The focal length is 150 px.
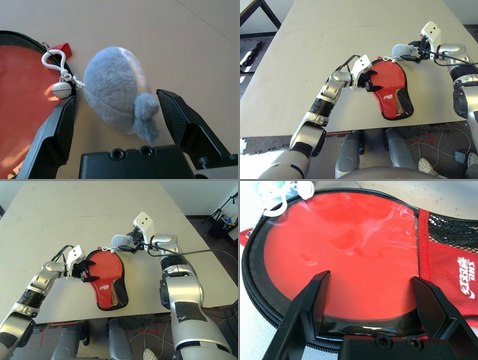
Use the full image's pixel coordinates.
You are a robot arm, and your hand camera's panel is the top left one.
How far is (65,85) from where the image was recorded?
6.57 inches

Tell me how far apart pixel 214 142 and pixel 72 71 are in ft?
0.589

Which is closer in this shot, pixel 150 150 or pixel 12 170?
pixel 150 150

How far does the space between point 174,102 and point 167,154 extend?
0.048m

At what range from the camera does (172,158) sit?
0.198 ft

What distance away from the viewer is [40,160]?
0.238 feet

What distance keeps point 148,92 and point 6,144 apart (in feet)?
0.514

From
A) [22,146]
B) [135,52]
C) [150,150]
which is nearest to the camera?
[150,150]

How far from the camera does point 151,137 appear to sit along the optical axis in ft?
0.398

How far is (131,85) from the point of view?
5.06 inches

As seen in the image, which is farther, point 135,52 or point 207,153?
point 135,52

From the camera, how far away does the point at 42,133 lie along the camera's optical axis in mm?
82

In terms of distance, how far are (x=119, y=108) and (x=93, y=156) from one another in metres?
0.070

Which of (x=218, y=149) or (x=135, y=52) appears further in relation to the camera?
(x=135, y=52)

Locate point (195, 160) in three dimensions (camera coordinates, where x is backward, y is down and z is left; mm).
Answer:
(-87, 42, -47)

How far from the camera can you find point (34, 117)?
16.7 cm

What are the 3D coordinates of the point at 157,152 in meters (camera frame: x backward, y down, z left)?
(-0.064, 0.027, -0.018)

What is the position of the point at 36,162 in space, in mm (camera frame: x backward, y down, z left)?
(-68, 34, 38)

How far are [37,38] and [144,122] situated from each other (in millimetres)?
189

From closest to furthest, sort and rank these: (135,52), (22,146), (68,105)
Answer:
(68,105) < (22,146) < (135,52)

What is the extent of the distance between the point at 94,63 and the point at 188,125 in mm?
97

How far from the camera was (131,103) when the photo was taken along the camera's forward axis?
0.129 m

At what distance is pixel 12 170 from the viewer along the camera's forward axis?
14.8cm
